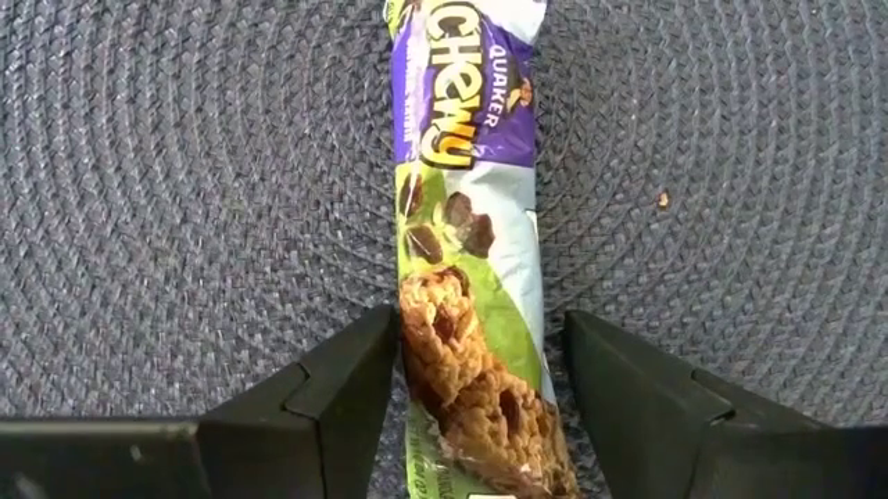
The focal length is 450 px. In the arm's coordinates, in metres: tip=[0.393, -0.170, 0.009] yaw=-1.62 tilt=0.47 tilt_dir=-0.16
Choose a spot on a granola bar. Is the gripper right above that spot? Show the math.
Granola bar: pixel (465, 208)
Spot straight below the gripper: (489, 331)
Offset right in the image ≈ -0.007 m
Offset up in the image ≈ 0.027 m
Image right, in the arm's axes = (cos(yaw), sin(yaw)) = (cos(-1.62), sin(-1.62)) = (-0.049, -0.999)
Image up, in the arm's axes = (-sin(yaw), cos(yaw)) = (0.999, -0.049)
Move = offset right × image right + offset up × image up = -0.007 × (-0.049, -0.999) + 0.027 × (0.999, -0.049) = (0.027, 0.006) m
Target = tip + move = (0.393, -0.170) + (0.027, 0.006) = (0.420, -0.164) m
Length of the move = √(0.027² + 0.006²) = 0.028 m
Lined up (within 0.02 m)? 0.028 ≥ 0.02, so no
